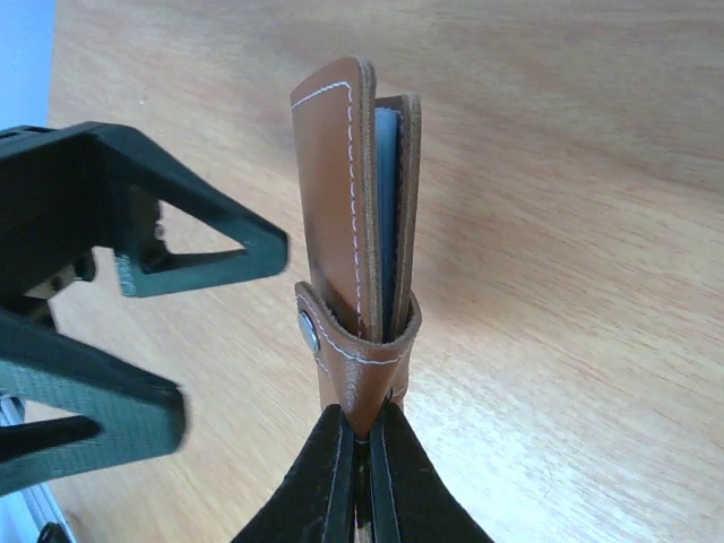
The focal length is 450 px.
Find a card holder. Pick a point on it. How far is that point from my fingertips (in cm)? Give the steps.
Where the fingertips would meet: at (361, 425), depth ≈ 9.5 cm
Card holder: at (360, 319), depth ≈ 7.6 cm
Ahead = object depth − fingertip depth = 7.6 − 9.5 = -1.9 cm
Right of the fingertips ≈ 0.0 cm
Down from the fingertips ≈ -2.5 cm
Distance = √(ahead² + right² + down²) = √((-1.9)² + 0.0² + (-2.5)²) = 3.1 cm
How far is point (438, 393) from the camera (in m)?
0.185
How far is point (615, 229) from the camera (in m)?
0.141
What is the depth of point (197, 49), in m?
0.275
